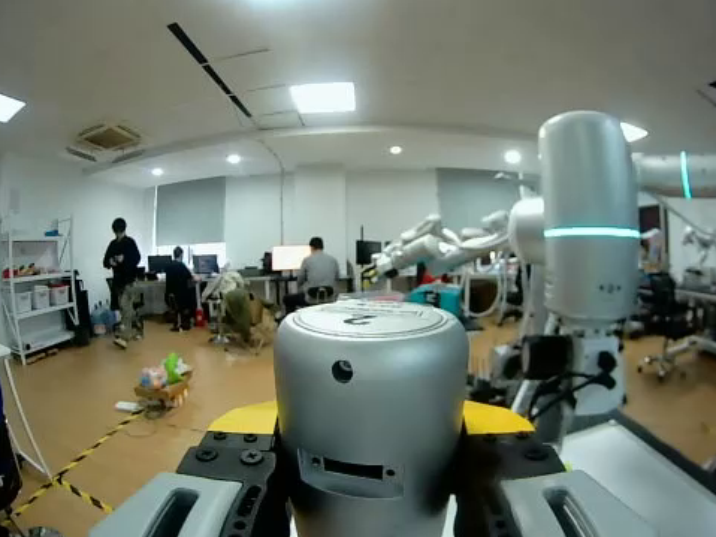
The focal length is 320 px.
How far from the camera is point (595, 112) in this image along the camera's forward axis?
0.657ft

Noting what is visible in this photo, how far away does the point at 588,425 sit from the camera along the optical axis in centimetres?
44.0

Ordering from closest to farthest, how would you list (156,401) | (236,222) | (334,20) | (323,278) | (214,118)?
(334,20), (156,401), (214,118), (323,278), (236,222)

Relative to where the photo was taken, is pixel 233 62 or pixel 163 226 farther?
pixel 163 226

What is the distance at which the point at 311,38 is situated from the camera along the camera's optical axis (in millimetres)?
1813

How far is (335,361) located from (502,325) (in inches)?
177.17

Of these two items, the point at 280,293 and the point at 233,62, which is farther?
the point at 280,293

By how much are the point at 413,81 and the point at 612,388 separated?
116.10 inches

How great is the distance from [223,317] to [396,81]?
10.467 feet

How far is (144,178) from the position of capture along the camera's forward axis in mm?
4328

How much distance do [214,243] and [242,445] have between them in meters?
5.375

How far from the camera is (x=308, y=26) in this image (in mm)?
1667

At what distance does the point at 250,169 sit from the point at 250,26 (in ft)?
10.939

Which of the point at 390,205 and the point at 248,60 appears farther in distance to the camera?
the point at 390,205

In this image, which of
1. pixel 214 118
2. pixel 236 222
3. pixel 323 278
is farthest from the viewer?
pixel 236 222

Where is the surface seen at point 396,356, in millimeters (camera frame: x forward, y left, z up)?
(66, -8, -19)

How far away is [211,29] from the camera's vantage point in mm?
1508

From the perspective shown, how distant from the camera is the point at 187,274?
14.331 feet

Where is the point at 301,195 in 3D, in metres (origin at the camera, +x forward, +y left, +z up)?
(4.770, 0.887, 1.132)

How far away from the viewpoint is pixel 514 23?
145.7cm

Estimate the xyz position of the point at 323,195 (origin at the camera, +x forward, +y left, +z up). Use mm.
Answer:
(4778, 536, 1127)

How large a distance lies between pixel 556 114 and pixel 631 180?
3625mm

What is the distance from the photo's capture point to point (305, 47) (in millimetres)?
1927
